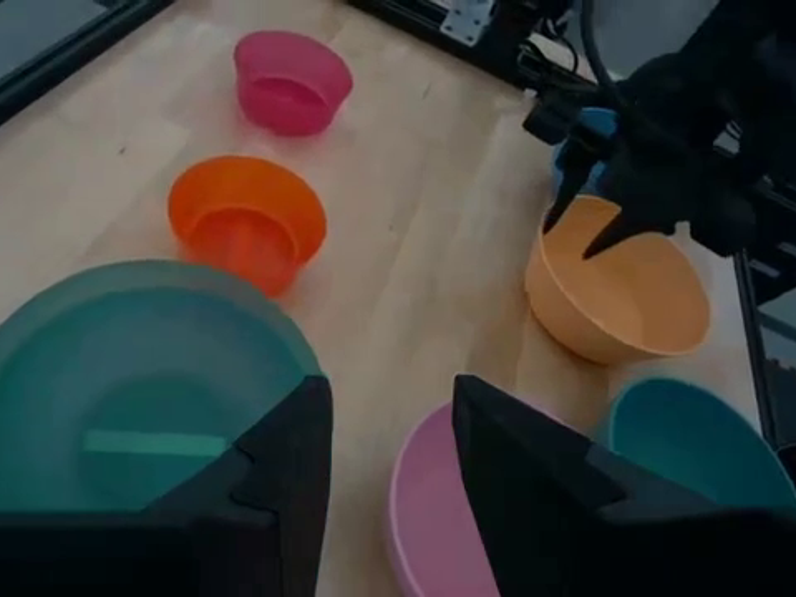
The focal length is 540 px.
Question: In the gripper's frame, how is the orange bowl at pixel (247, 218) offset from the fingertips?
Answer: 9.7 cm to the left, 3.2 cm down, 35.4 cm forward

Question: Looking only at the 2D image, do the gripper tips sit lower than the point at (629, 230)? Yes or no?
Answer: yes

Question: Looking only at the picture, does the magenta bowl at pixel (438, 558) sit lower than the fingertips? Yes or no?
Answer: yes

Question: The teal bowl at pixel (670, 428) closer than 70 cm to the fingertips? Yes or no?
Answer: yes

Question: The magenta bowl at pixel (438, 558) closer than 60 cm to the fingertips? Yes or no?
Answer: yes

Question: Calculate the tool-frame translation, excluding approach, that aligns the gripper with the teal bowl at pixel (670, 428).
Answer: 24.6 cm to the right, 18.3 cm down

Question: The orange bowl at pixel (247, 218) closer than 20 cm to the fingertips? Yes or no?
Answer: no

